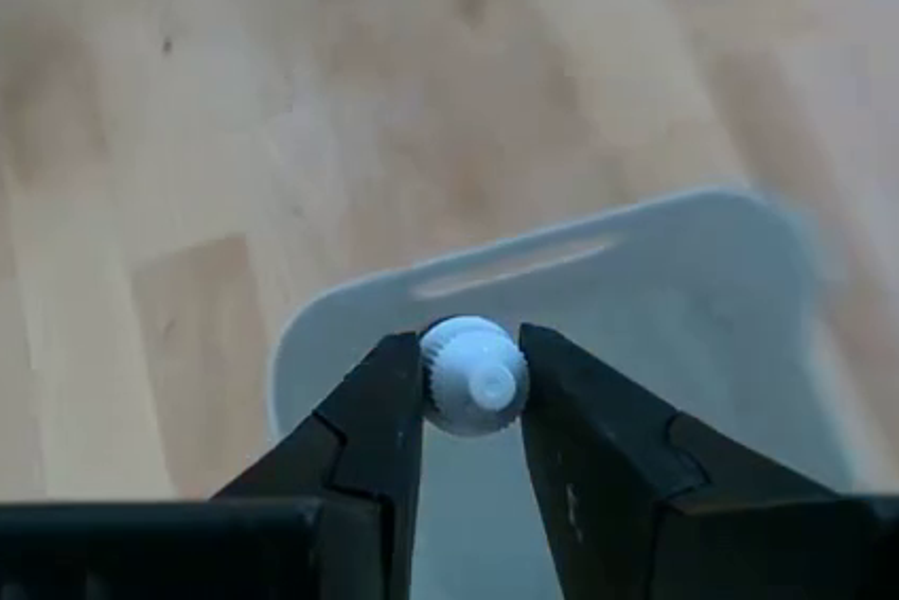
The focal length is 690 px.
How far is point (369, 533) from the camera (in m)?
0.05
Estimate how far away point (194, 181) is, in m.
0.27
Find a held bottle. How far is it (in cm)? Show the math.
Location: (471, 372)
Opposite edges: (468, 317), (482, 433)
Apparent size = √((482 − 468)² + (433 − 317)²) = 117 px
Actual size ≈ 1.7 cm
Distance from the camera = focal length × actual size / apparent size = 690 × 1.7 / 117 = 10.0 cm
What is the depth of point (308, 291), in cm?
25.4
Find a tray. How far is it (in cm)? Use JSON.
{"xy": [713, 297], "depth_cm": 22.7}
